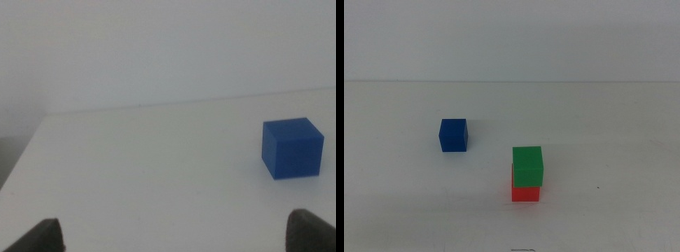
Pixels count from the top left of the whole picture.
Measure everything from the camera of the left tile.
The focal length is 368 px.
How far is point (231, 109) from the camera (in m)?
0.58
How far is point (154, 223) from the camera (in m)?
0.36
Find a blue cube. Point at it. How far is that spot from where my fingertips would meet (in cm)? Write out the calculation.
Where the fingertips would meet: pixel (181, 237), depth: about 11.9 cm
Blue cube: pixel (293, 147), depth: about 38.2 cm
Forward = object depth - fingertip depth = 38.2 - 11.9 = 26.3 cm
Right of the fingertips: about 12.4 cm
Down from the fingertips: about -3.0 cm
Straight-line distance = sqrt(forward^2 + right^2 + down^2) = sqrt(26.3^2 + 12.4^2 + (-3.0)^2) = 29.2 cm
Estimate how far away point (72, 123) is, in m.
0.60
